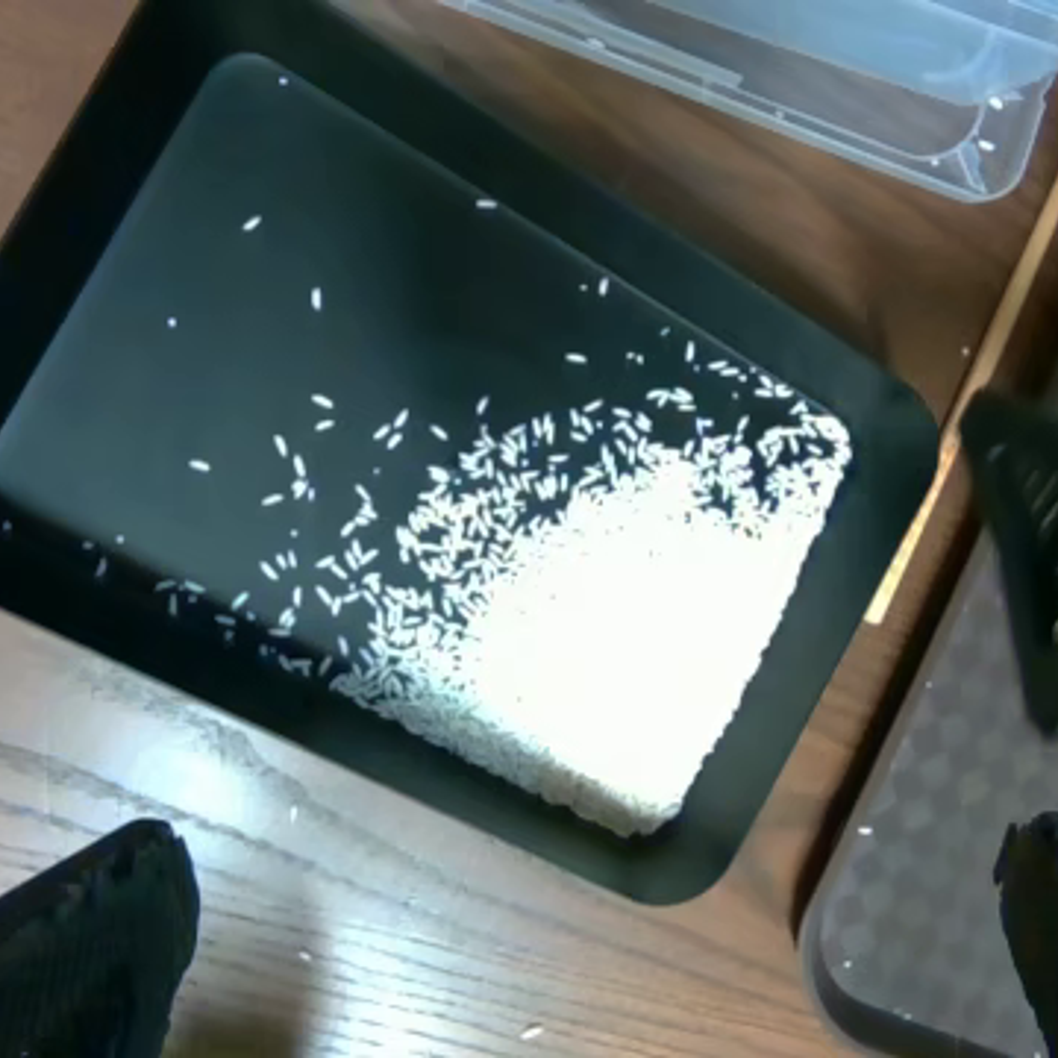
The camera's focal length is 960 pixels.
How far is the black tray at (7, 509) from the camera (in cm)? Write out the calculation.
True span ≈ 30.2 cm
Opposite edges: (11, 229), (835, 663)
Span in pixels = sqrt((835 - 11)^2 + (663 - 229)^2) = 931 px
Depth = focal length * true span / span in pixels = 960 * 30.2 / 931 = 31.1 cm
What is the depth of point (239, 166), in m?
0.298
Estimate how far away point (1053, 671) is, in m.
0.204
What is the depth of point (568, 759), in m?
0.333
